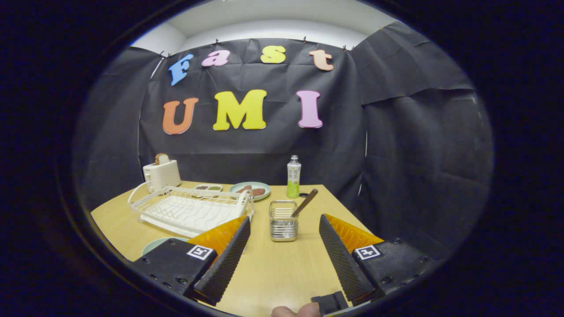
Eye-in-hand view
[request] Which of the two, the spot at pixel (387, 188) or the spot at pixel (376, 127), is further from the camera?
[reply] Farther: the spot at pixel (376, 127)
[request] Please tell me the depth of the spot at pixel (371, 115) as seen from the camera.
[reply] 85.3 cm, roughly.
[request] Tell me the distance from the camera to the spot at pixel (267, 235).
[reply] Depth: 34.2 cm.
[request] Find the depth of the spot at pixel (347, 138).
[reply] About 95.1 cm from the camera.
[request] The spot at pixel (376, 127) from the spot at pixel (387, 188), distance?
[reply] Just about 47.7 cm.
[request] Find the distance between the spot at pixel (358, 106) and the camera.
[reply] Depth: 91.6 cm.
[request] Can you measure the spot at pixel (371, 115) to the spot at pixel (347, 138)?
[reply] Straight line: 29.0 cm.
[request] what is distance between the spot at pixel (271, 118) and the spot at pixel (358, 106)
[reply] Around 68.2 cm, point to point.
